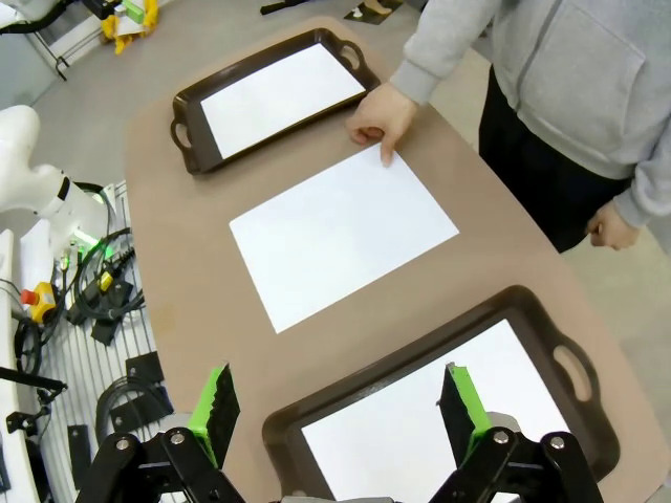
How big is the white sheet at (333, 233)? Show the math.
Physical size ~ 25.9 cm
Edge pixels: (252, 278), (422, 185)
Size in the image = sqrt((422 - 252)**2 + (278 - 185)**2) = 194 px
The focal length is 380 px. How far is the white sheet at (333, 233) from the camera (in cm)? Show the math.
Depth = focal length * physical size / size in the image = 380 * 25.9 / 194 = 50.7 cm
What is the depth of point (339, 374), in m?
0.427
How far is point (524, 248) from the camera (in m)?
0.428
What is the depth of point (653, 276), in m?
1.007
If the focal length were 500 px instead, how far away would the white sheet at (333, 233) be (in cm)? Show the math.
Depth = focal length * physical size / size in the image = 500 * 25.9 / 194 = 66.8 cm
